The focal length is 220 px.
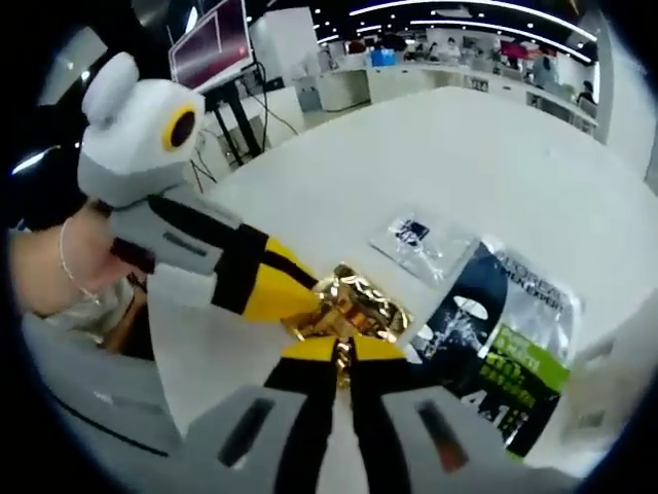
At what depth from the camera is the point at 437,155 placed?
0.25 m

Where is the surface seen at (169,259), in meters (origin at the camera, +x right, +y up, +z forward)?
(-0.076, -0.008, 0.074)

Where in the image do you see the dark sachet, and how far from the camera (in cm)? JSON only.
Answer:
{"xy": [494, 329], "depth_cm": 10.3}

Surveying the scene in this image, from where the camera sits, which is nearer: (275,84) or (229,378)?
(229,378)

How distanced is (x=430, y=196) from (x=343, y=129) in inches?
10.41

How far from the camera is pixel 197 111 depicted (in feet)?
0.28

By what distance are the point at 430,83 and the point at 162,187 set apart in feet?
9.48

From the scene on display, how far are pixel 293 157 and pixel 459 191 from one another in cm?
25.4

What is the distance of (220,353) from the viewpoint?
13.1cm

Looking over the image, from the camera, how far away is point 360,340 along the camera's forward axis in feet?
0.33

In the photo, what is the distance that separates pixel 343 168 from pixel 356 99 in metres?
3.74

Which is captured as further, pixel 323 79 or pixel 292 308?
pixel 323 79

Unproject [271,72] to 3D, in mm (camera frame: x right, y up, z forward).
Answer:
(-1357, 3380, 3149)

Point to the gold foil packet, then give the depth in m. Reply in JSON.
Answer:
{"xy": [355, 309], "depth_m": 0.136}

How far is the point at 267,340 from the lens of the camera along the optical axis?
13.5 centimetres

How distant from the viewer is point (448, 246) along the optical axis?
0.514 feet

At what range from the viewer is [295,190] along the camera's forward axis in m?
0.25

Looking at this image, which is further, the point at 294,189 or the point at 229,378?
the point at 294,189

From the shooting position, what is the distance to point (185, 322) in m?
0.15
